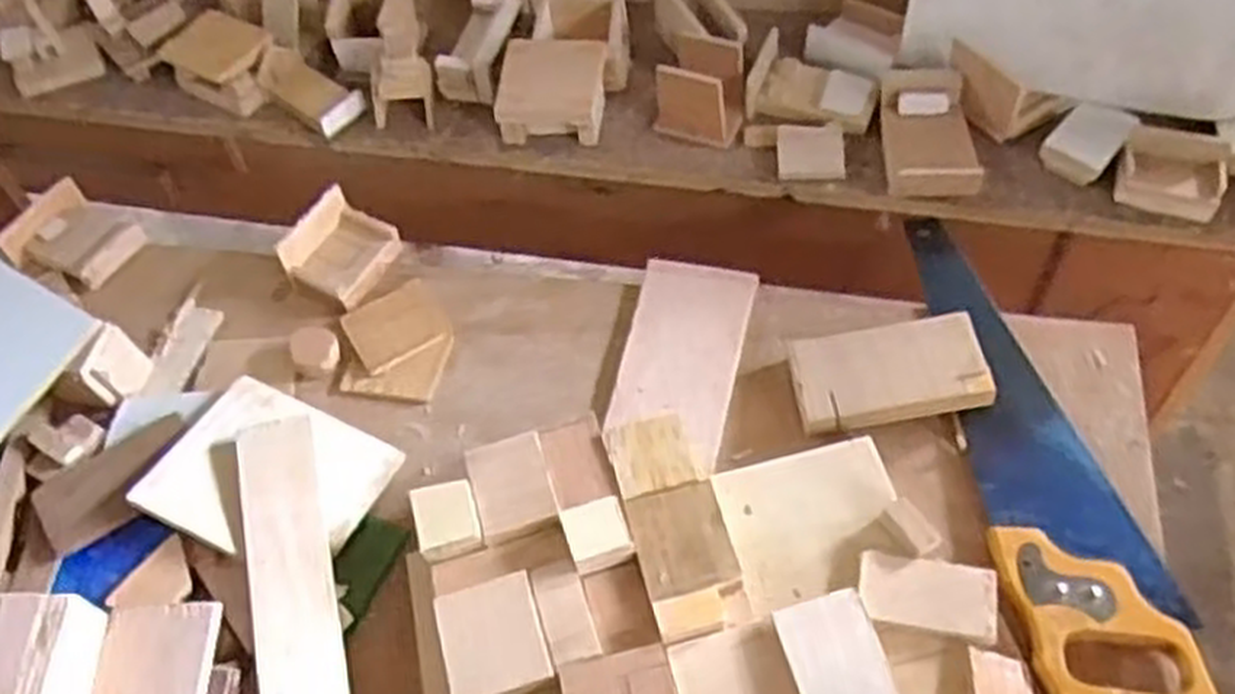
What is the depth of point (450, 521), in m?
0.651
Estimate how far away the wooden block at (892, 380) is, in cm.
73.4
